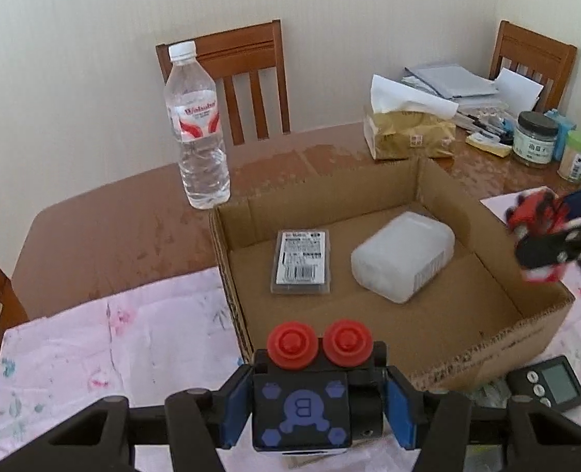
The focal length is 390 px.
distance from camera to the tissue pack at (408, 134), in centimetres? Just the number. 54.1
Where along the depth axis is pixel (377, 372), counting from the camera, in centimetres? Just the number. 12.9
between pixel (332, 23) and the black timer at (549, 381) which is further from camera pixel (332, 23)
Depth reading at the open cardboard box at (494, 343), in centimetres? Just the number. 21.8
Say how far the white plastic container at (403, 257) is from the pink cloth at (106, 338). Give it in centimetres. Just the number. 30.0
How far off is the pink cloth at (106, 338) from whoever took this picture, in centimetres? Just the number. 35.2
Where along the depth axis is the white plastic container at (403, 257), counting from the camera, in centimetres? Just the number. 32.2
